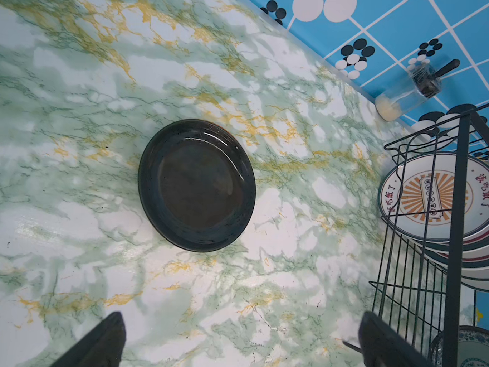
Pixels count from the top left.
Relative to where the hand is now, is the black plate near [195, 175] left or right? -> Confirmed: left.
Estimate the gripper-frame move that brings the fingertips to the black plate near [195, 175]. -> Shift 52 mm to the left, 36 mm down and 218 mm forward.
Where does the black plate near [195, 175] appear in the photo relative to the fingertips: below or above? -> The black plate near [195, 175] appears above the fingertips in the photo.
